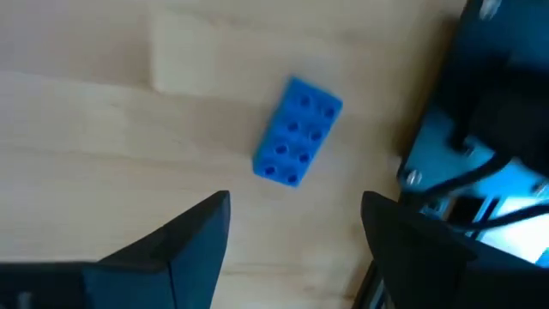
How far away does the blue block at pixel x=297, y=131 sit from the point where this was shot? Around 18.4 centimetres
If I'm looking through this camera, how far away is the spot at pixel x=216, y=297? Around 26.5 centimetres
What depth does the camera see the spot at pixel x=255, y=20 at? Around 16.8 centimetres
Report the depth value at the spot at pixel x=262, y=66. Around 18.0 centimetres
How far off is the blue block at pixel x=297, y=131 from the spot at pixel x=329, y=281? Around 17.3 centimetres
